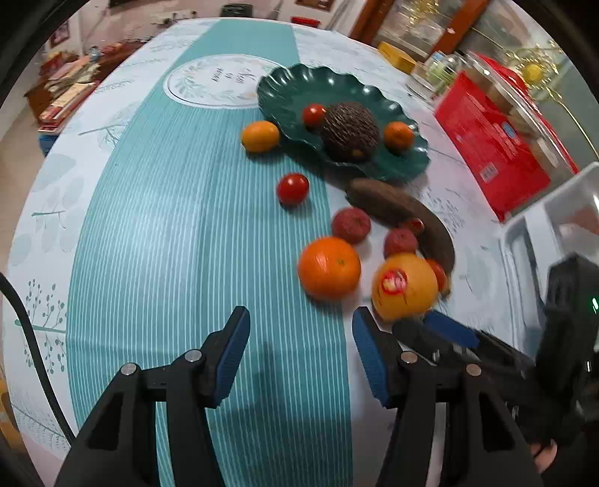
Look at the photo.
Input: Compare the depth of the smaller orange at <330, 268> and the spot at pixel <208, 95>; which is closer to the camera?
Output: The smaller orange at <330, 268>
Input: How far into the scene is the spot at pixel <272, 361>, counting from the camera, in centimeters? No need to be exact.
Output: About 15 cm
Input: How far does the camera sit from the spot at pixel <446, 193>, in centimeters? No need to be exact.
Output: About 28 cm
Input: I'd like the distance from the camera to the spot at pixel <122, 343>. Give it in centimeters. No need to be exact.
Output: About 12 cm
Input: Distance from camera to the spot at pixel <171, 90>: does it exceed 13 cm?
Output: Yep
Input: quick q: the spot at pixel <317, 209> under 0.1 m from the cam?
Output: Nope
